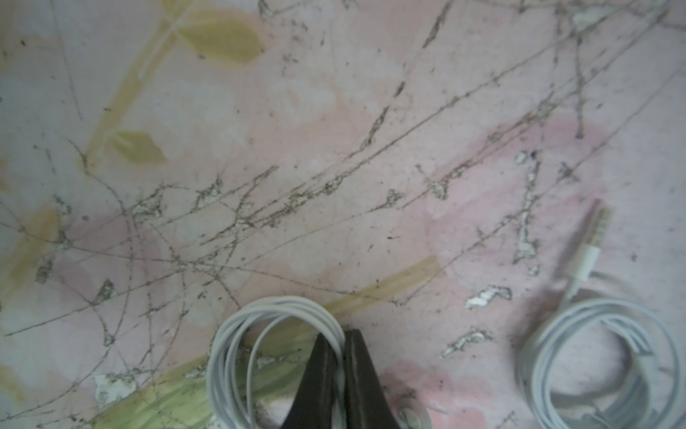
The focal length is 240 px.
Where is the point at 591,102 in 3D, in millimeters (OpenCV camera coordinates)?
(89, -35, 85)

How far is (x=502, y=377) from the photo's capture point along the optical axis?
0.322ft

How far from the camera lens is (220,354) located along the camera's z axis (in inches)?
3.78

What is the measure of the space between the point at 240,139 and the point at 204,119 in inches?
0.57

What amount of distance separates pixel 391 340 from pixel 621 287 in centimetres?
9.1

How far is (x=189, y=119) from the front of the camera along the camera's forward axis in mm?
88

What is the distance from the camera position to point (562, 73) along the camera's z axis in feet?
0.275

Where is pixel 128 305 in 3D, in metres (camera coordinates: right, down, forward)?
(-0.086, 0.037, 0.098)

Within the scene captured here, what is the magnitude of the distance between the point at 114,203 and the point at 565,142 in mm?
170

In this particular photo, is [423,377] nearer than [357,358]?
No

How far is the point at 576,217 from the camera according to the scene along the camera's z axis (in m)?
0.090

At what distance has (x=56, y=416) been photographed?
0.345 feet

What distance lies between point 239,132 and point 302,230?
41mm

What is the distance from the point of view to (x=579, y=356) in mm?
96

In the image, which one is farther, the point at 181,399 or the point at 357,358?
the point at 181,399

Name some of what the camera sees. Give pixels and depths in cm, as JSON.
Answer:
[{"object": "tabletop", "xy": [334, 149], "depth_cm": 8.9}, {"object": "white earphone coil", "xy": [238, 349], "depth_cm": 9.9}]

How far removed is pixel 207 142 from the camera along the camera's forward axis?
0.293ft
